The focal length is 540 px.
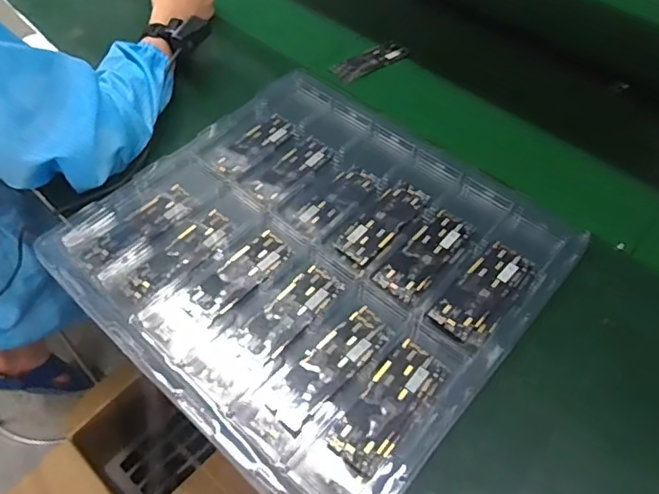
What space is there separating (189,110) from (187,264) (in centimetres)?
28.8

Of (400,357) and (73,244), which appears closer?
(400,357)

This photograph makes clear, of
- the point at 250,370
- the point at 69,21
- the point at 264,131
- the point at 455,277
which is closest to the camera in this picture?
the point at 250,370

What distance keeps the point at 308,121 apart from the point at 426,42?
56.9 centimetres

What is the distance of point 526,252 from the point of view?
0.570 metres

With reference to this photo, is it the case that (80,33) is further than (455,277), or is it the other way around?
(80,33)

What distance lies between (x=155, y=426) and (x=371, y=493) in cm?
75.4

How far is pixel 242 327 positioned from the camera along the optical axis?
1.718 feet

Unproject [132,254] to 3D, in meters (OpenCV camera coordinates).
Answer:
(-0.212, 0.008, 0.577)

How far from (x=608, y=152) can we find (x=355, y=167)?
2.058ft

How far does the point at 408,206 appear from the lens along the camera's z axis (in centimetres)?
60.5

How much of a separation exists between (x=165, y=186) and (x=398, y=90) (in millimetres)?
352

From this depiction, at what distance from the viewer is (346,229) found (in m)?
0.593

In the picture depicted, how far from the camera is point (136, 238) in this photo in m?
0.589

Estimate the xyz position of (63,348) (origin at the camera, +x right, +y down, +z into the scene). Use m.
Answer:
(-0.560, 0.214, 1.134)

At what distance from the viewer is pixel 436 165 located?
63.4cm

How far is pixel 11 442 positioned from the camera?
44.93 inches

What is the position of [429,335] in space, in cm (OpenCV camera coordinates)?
(9.6, 8.5, 51.7)

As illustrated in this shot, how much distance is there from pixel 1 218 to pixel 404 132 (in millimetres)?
555

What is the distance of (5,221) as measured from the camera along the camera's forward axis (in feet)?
2.430

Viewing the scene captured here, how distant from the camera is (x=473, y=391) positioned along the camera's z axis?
0.485 meters

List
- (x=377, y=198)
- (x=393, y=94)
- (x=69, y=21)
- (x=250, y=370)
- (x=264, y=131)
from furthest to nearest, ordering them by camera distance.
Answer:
(x=69, y=21) → (x=393, y=94) → (x=264, y=131) → (x=377, y=198) → (x=250, y=370)

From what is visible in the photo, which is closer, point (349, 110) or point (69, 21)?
point (349, 110)
